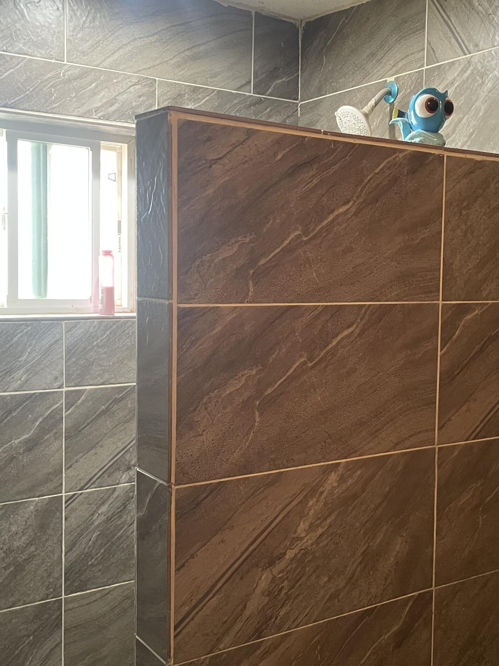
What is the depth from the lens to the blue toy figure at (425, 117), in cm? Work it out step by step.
Opposite edges: (392, 116), (451, 115)
True size across the view ≈ 12.5 cm
Apparent size = √((451 - 392)² + (116 - 115)²) = 59 px
Focal length ≈ 790 px
Depth = focal length · true size / apparent size = 790 · 12.5 / 59 = 167.4 cm
